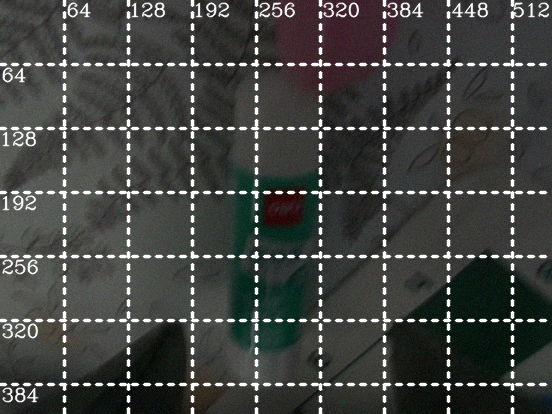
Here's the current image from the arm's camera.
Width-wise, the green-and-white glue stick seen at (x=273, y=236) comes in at 0.02 meters.
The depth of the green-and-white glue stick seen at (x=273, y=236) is 0.13 meters.
